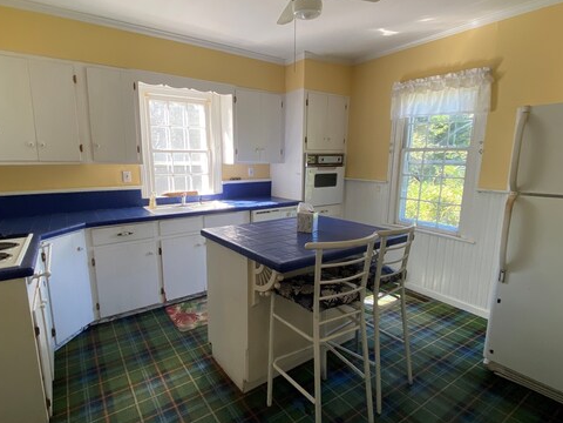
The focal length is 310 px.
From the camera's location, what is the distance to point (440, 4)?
2449 mm

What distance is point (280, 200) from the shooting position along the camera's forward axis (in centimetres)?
375

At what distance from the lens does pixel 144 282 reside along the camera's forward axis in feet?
9.06

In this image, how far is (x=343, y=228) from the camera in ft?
6.90

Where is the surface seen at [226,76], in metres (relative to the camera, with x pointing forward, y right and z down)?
(3.41, -0.62, -1.51)

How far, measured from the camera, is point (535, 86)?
2509mm

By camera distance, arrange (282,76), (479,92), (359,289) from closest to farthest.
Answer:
(359,289)
(479,92)
(282,76)

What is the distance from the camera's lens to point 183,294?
9.84 feet

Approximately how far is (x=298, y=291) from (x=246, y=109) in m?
2.53

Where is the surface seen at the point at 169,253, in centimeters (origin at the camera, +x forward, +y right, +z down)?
(285, -106, 39)

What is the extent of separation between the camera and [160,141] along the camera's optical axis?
128 inches

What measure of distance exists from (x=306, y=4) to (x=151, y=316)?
271 centimetres

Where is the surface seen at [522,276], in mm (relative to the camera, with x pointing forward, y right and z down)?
(1993, 1489, 401)

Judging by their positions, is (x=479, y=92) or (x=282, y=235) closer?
(x=282, y=235)

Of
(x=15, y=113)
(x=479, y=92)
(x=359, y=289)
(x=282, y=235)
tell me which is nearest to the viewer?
(x=359, y=289)

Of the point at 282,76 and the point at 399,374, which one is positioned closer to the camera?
the point at 399,374

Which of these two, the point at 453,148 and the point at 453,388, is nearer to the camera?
the point at 453,388

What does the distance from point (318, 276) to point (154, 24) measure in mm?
2739

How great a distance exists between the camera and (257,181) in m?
4.00

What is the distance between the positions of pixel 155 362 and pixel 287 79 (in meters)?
3.32

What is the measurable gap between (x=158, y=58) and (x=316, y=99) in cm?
176

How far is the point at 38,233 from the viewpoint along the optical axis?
1979 millimetres

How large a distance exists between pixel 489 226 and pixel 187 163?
3.06 metres
